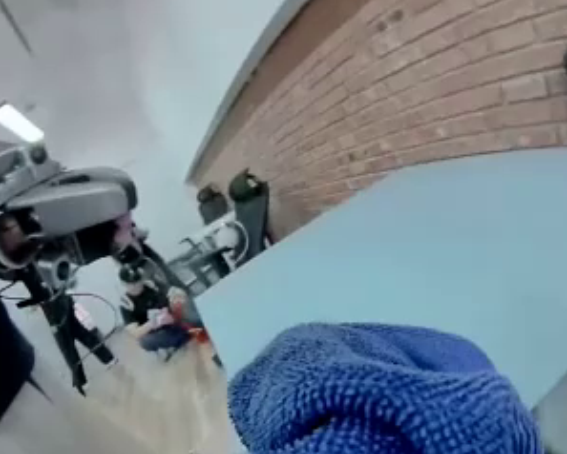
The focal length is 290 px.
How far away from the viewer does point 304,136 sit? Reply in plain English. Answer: Point 304,136 appears at a camera distance of 147.3 centimetres.
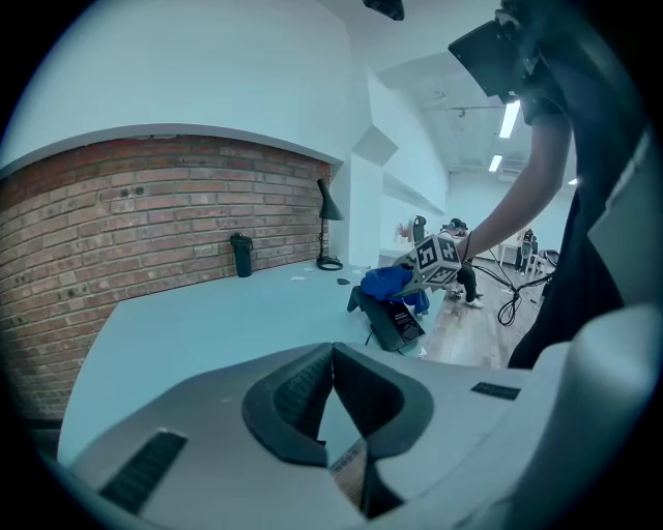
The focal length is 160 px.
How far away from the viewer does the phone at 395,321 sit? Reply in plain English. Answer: The phone at 395,321 appears at a camera distance of 34.6 centimetres.
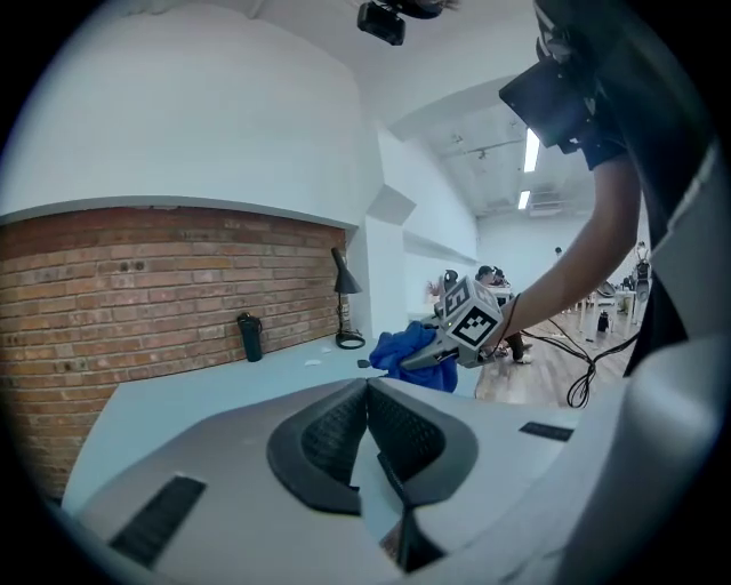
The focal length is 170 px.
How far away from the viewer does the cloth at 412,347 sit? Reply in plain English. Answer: The cloth at 412,347 appears at a camera distance of 29.1 centimetres.
